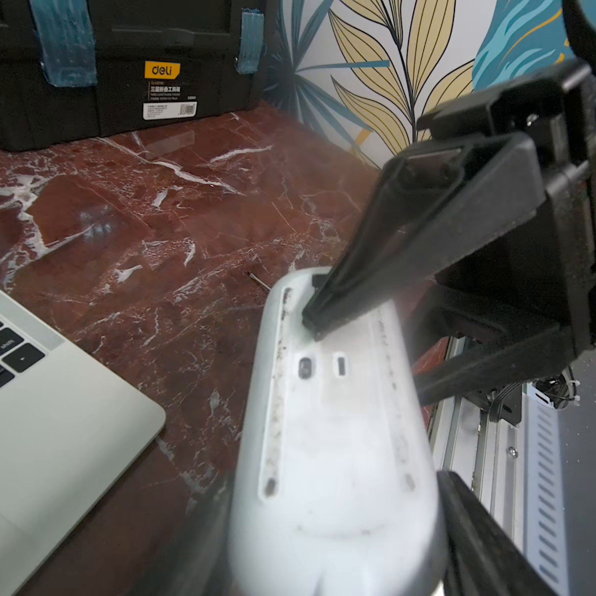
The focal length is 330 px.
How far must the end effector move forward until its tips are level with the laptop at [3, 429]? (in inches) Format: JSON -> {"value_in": 3.2}
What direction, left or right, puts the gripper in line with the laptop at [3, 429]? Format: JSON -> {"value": "left"}
